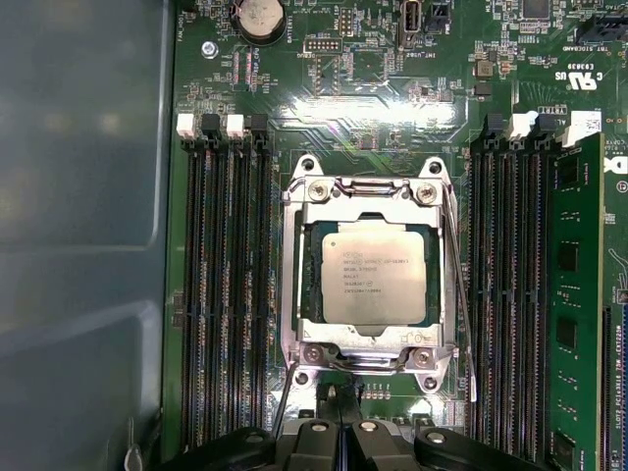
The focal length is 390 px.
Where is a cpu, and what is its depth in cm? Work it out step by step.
Location: (377, 273)
Endpoints: (373, 228), (373, 335)
Size in the image = 335 - 228 = 107 px
Actual size ≈ 4.5 cm
Depth = focal length × actual size / size in the image = 390 × 4.5 / 107 = 16.4 cm
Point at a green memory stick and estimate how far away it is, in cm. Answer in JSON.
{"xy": [574, 295], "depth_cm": 14.9}
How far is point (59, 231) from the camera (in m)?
0.109
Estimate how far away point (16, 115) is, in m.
0.092
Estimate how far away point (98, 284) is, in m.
0.130
